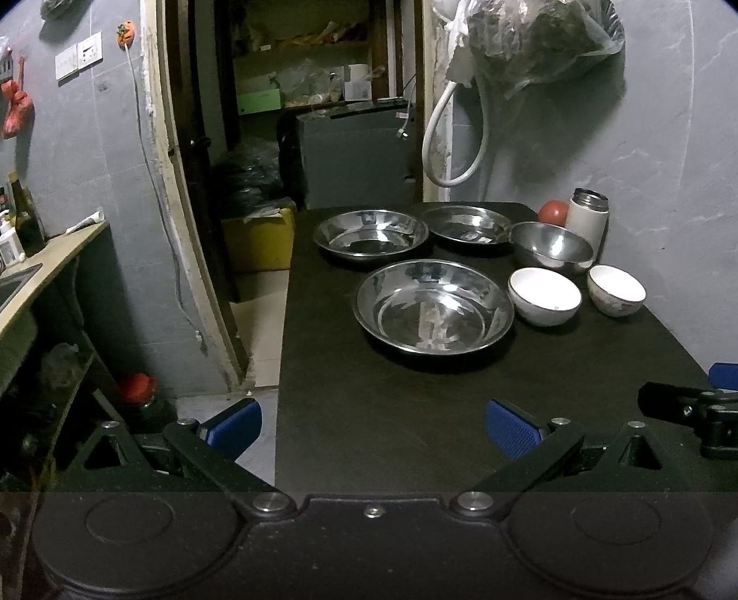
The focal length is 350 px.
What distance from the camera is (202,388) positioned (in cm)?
122.9

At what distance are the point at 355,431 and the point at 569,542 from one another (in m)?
0.240

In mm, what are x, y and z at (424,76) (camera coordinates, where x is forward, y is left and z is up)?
(798, -148, 610)

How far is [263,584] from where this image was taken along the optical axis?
0.036 m

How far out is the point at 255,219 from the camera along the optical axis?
1747 millimetres

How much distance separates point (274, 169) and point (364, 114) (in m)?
0.772

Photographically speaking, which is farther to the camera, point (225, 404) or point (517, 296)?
point (225, 404)

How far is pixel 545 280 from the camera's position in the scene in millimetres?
393

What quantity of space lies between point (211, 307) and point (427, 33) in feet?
3.407

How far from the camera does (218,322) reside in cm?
110.4

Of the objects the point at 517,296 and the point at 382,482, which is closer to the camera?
the point at 382,482

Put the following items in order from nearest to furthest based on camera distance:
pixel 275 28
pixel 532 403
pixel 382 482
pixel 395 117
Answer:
1. pixel 382 482
2. pixel 532 403
3. pixel 395 117
4. pixel 275 28

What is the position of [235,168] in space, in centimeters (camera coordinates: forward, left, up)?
(167.4, 70.7, 70.5)

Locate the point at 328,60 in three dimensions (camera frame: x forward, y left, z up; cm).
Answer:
(166.9, 23.7, 139.0)

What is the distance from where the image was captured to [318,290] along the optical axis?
438 mm

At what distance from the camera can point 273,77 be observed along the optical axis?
166.7 cm

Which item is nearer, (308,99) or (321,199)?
(321,199)

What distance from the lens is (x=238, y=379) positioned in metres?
1.244

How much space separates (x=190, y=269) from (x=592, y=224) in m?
1.023

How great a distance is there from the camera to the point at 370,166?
123.4 centimetres

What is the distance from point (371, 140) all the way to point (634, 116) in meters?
0.959

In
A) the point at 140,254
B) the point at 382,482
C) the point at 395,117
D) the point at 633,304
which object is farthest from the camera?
the point at 395,117

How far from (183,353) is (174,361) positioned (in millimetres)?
62
